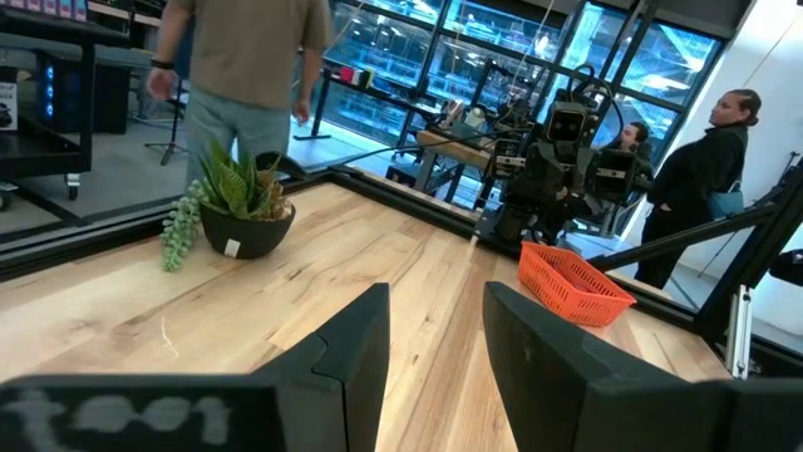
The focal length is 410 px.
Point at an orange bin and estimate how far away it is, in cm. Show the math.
Pixel: (575, 290)
Endpoints: (522, 250), (613, 319)
Size in the image = sqrt((613 - 522)^2 + (319 - 250)^2) = 114 px
Physical size ≈ 15.9 cm
Depth = focal length * physical size / size in the image = 410 * 15.9 / 114 = 57.2 cm
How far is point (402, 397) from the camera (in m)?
0.336
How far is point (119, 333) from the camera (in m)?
0.302
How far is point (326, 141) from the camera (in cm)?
451.5
